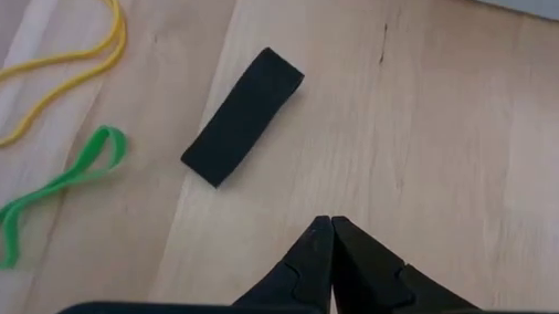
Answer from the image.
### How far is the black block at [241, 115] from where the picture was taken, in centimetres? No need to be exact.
15 cm

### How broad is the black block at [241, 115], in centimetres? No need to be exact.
2 cm

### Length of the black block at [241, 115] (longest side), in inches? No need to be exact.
2 in

